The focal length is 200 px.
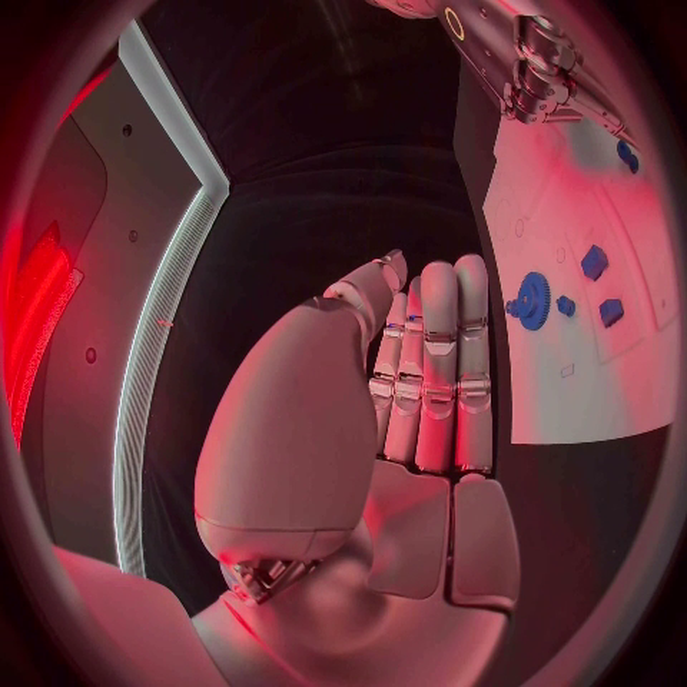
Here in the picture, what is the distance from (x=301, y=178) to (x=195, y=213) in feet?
3.381

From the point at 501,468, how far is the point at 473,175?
0.527 metres

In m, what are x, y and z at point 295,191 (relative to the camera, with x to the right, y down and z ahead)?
(-0.330, -0.795, 1.094)

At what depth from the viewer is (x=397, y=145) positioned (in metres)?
0.930

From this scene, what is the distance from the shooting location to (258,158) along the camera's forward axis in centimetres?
130.8

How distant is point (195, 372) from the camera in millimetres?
1059

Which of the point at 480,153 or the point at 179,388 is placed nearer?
the point at 480,153

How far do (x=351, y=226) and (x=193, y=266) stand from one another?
1.466m

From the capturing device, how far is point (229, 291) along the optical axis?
42.47 inches

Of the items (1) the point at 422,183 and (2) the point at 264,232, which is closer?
(1) the point at 422,183

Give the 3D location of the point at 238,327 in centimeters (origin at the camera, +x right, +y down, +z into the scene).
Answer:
(-60.1, -7.5, 98.6)

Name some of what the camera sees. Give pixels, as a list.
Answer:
- gear (531,301)

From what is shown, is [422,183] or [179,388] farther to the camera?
[179,388]

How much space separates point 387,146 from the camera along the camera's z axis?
37.32 inches

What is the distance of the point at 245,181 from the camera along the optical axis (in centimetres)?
144.7

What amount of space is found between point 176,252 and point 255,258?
903 millimetres

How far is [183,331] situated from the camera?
1199 mm

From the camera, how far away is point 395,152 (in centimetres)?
91.5
